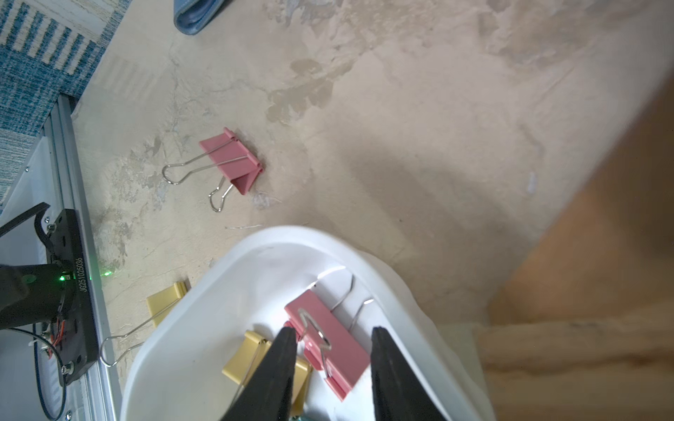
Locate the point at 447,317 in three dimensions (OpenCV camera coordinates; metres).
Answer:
(0.057, 0.051, 0.118)

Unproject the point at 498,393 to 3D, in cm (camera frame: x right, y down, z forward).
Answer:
(4.5, 4.7, 6.4)

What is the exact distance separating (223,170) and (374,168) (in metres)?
0.108

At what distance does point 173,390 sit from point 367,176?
15.6 centimetres

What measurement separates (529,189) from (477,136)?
1.30 inches

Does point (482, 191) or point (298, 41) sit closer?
point (482, 191)

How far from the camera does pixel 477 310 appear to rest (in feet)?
0.371

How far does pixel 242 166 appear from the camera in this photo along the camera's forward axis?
0.178 metres

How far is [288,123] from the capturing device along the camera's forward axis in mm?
177

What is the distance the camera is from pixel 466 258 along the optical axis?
0.385ft

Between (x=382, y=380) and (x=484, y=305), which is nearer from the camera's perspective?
(x=382, y=380)

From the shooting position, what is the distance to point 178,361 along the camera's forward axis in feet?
0.413

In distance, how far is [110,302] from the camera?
26.7 cm

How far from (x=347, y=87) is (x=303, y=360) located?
163mm

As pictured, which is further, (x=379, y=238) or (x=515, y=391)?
(x=379, y=238)

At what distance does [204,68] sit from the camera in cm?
23.2

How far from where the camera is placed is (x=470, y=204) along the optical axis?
0.391 feet

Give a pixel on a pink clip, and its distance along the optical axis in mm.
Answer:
(233, 160), 179 mm
